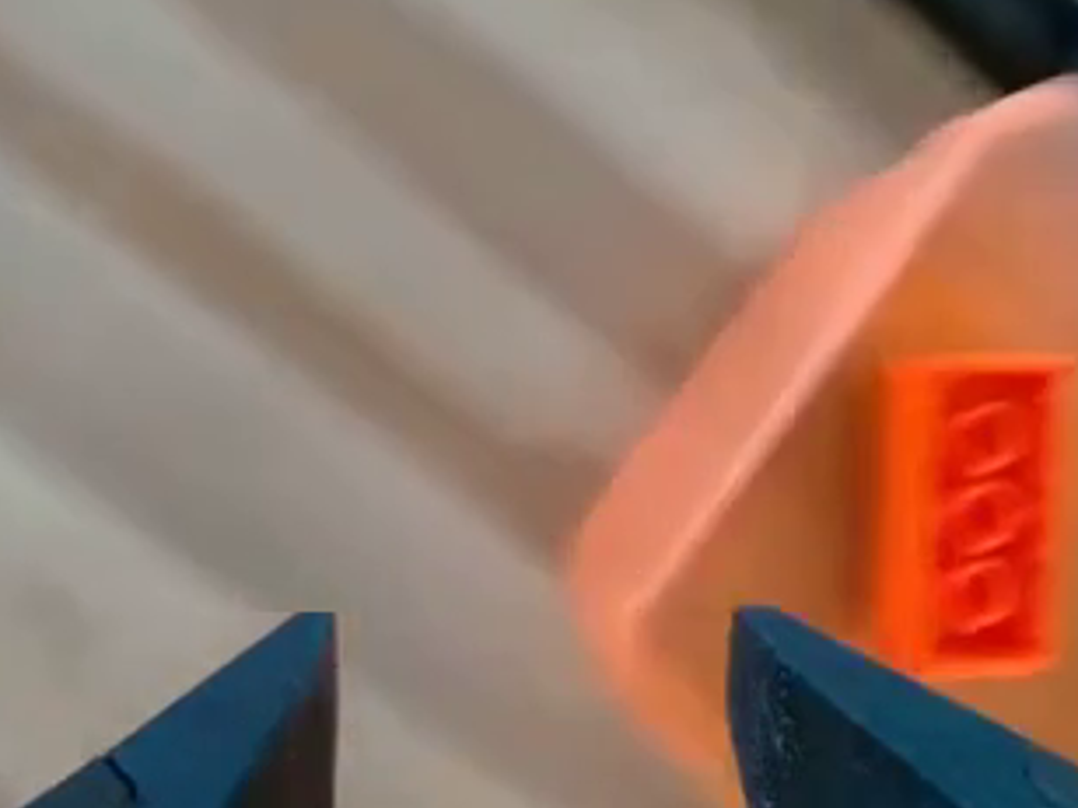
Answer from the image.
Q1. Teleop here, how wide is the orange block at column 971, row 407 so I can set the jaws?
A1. 3.6 centimetres.

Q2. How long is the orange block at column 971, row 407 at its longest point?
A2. 6.6 centimetres.

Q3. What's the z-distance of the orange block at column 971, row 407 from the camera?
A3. 23.1 centimetres.

